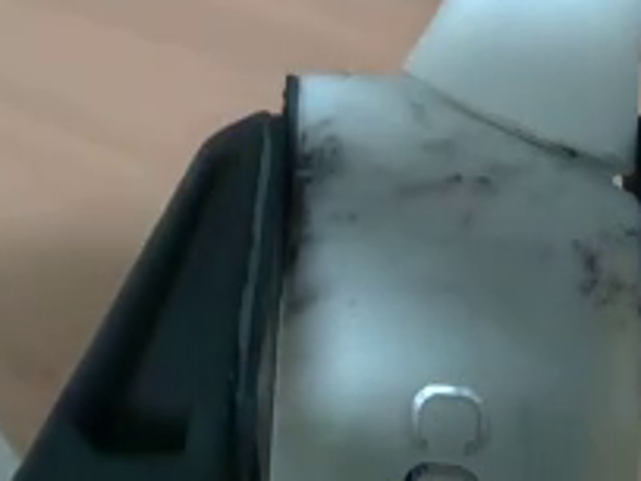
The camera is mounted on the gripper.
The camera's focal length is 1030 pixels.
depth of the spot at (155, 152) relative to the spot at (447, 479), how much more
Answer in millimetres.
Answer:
Around 403 mm.
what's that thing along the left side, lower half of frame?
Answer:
It's a black, angular part with a slanted outer edge, though I can't tell exactly what it belongs to.
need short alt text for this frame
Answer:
Close-up of a smudged grey panel beside a black part
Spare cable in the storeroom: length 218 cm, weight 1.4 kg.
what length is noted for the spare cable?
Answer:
218 cm
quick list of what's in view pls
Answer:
scuffed grey panel, black angled part, pale piece, tan surface
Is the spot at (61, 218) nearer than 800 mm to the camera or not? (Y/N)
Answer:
Y.
